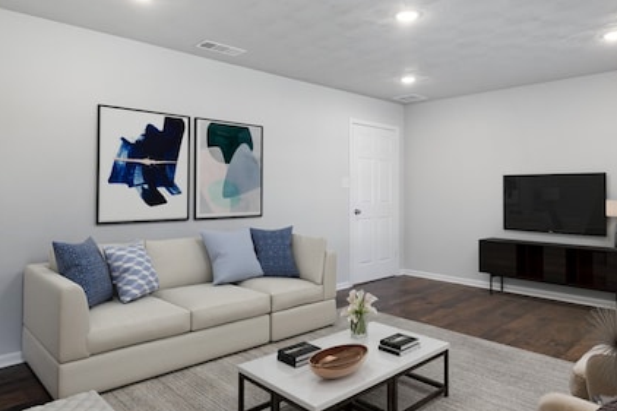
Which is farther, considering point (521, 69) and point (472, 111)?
point (472, 111)

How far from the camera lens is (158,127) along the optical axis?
4119 mm

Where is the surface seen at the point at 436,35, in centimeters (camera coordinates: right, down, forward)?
(108, -142, 371)

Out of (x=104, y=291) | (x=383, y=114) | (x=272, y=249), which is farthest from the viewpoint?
(x=383, y=114)

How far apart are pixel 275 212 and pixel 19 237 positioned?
8.00 feet

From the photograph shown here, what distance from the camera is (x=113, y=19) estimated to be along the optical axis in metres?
3.47

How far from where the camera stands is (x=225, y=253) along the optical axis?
402cm

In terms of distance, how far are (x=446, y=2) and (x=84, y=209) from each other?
3189 mm

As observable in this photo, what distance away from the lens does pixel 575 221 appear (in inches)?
198

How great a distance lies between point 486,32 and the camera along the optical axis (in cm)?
363

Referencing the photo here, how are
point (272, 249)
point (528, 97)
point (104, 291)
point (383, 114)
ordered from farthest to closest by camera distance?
point (383, 114)
point (528, 97)
point (272, 249)
point (104, 291)

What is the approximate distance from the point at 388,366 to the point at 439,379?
79 centimetres

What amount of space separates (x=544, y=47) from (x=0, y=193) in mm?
4592

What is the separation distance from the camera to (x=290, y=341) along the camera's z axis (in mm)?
3895

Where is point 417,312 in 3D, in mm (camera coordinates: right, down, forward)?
(1136, 1098, 4736)

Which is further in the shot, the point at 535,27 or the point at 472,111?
the point at 472,111

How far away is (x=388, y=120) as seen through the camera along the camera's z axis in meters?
6.45

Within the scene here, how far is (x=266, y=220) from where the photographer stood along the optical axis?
5040 millimetres

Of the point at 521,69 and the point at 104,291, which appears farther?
the point at 521,69

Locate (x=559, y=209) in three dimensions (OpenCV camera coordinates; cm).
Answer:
(290, 5, 517)

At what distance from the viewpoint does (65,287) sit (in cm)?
277

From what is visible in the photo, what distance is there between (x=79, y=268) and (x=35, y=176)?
888mm

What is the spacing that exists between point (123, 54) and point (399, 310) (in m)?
3.61
